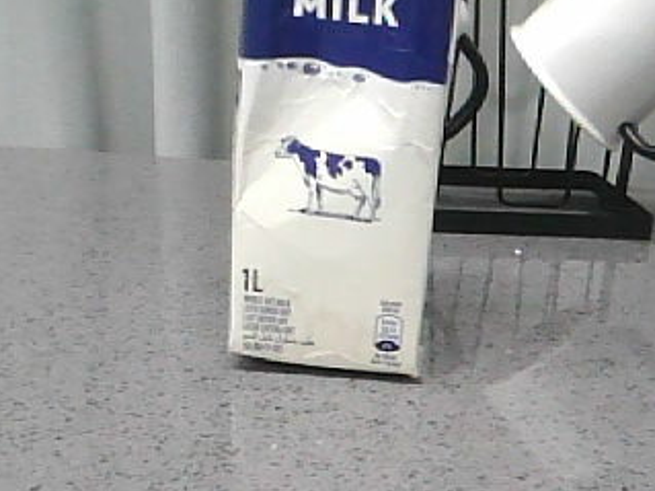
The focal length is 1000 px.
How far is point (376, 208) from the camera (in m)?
0.358
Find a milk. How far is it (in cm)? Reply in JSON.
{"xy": [343, 58], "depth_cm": 34.1}
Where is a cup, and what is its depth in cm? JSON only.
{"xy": [627, 27], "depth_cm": 53.0}
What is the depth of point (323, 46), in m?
0.340
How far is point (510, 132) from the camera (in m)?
0.762
